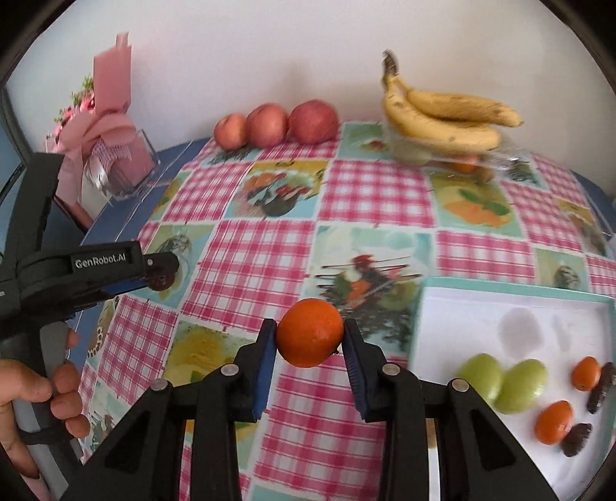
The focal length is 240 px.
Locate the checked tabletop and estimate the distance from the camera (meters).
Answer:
[270, 247], 0.241 meters

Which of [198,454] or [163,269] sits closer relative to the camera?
[198,454]

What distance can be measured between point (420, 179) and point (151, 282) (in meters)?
0.307

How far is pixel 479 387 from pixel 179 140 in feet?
2.268

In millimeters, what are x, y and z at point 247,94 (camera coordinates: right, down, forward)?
(-116, -330, 361)

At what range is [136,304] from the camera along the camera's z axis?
0.785 ft

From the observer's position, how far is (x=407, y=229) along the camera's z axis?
0.216 metres

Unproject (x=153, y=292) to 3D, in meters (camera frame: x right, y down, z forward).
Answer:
(-0.188, 0.034, 0.243)

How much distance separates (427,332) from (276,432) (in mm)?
142

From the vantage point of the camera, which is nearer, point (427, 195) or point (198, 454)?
point (198, 454)

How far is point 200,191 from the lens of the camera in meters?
0.322

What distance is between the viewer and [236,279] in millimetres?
230

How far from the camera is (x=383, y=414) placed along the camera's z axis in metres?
0.061

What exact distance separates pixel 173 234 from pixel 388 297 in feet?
0.917

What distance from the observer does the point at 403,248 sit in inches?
8.20

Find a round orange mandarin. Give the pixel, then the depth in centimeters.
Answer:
(310, 338), 10.4 centimeters

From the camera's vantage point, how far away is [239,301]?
8.52 inches

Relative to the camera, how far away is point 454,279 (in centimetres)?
15.6

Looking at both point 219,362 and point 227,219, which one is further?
point 227,219
